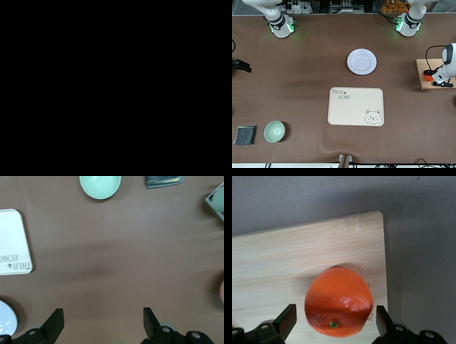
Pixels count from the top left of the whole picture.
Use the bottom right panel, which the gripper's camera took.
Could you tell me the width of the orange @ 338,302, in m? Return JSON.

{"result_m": 0.07}

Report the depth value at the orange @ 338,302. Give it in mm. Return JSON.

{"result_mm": 123}

